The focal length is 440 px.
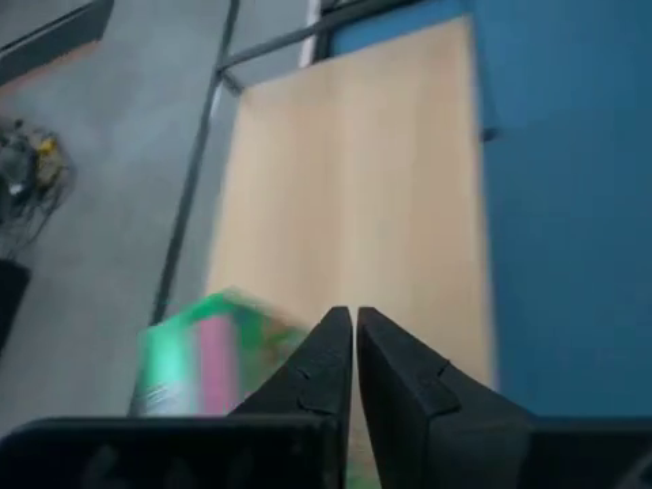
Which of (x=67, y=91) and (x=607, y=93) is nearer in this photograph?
(x=607, y=93)

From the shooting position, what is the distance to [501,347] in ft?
1.154

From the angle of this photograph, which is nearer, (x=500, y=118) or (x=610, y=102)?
(x=610, y=102)

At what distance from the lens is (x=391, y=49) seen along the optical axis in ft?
1.057

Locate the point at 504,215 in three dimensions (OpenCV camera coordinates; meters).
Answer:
(0.156, -0.026, 0.390)

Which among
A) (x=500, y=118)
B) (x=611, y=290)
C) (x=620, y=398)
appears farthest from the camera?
(x=500, y=118)

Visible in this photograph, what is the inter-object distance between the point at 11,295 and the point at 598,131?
2478mm

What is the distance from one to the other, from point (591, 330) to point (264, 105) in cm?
30.7

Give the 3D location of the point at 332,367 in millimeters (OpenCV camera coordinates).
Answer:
(1, 20, 72)

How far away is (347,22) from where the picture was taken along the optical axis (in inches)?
22.40

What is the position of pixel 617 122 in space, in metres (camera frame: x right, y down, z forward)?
(0.245, -0.102, 0.376)

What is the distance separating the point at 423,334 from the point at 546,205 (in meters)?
0.211

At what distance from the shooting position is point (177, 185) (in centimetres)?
192.8

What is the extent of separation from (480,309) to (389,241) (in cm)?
6.6

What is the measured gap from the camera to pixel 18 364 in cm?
195.4

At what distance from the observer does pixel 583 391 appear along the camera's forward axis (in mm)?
316

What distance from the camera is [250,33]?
2.104 metres

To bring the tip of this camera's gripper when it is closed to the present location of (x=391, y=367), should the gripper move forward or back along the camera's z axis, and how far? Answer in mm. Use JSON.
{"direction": "back", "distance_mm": 36}

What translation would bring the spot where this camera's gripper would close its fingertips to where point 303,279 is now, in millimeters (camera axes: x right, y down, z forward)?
(-22, 2, 173)

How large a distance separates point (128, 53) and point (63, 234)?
45.48 inches

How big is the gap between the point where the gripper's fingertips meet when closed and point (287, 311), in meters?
0.174

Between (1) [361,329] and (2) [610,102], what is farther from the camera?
(2) [610,102]

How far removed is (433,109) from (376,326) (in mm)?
229

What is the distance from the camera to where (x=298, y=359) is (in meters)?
0.076

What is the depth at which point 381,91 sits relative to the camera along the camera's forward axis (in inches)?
12.29

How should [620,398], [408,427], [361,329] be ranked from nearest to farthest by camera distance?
[408,427] → [361,329] → [620,398]

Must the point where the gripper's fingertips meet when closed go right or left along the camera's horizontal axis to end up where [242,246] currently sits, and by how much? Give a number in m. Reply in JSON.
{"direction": "left", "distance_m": 0.067}
